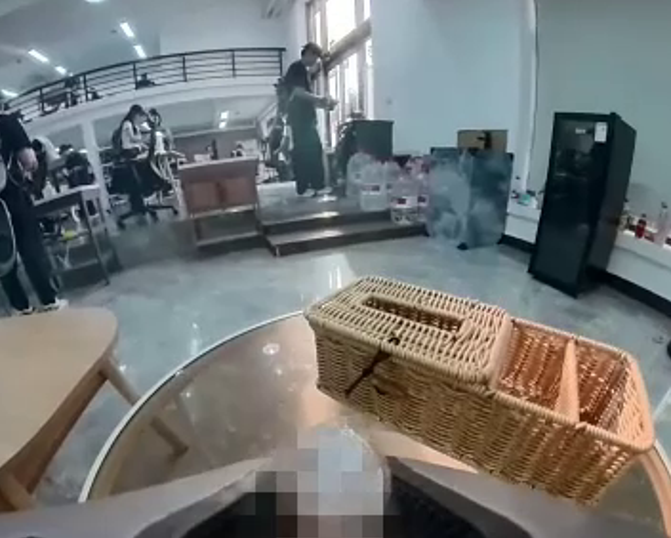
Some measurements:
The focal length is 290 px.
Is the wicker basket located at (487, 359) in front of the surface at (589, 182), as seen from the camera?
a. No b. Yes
b
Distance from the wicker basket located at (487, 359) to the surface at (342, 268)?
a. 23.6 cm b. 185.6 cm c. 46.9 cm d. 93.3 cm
b
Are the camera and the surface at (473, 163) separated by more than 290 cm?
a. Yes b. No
b
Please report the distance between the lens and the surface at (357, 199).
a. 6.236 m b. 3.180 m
b
